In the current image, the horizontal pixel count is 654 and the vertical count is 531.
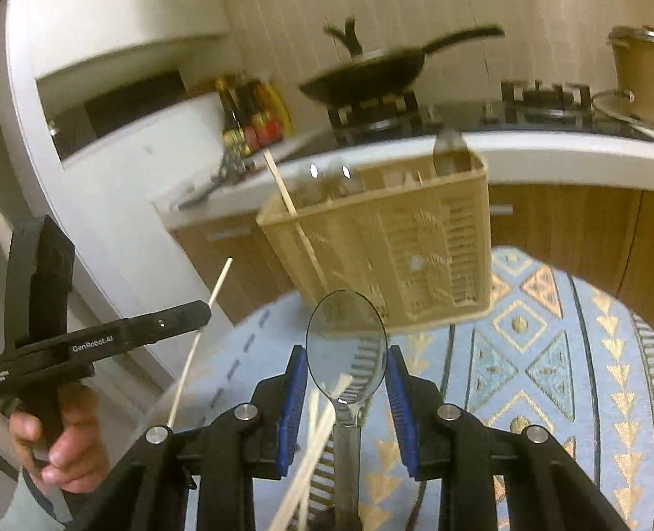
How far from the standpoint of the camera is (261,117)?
2.820ft

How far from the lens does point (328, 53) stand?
82.0 centimetres

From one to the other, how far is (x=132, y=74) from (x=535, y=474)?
1259 mm

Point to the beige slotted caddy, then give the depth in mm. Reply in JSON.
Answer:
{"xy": [398, 240], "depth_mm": 236}

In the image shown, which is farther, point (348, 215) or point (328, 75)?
point (328, 75)

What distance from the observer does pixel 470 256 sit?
0.771ft

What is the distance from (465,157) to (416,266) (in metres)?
0.105

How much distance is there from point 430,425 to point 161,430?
0.250ft

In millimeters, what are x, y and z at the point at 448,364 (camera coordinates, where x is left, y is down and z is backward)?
(-104, 85, -233)

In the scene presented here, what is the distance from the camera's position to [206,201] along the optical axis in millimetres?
598

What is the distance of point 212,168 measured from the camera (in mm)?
831

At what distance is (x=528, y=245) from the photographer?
391 millimetres

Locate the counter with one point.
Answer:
(592, 158)

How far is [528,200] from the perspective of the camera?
1.144ft

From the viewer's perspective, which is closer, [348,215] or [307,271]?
[348,215]

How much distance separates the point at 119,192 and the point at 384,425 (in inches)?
29.02

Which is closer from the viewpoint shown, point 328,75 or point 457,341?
point 457,341

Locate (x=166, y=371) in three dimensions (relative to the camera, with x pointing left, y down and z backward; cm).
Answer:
(44.5, 28.0, -69.9)

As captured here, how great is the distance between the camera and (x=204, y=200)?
586 millimetres

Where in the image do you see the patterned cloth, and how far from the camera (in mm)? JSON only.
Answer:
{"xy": [592, 381], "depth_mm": 154}

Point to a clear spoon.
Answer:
(347, 328)
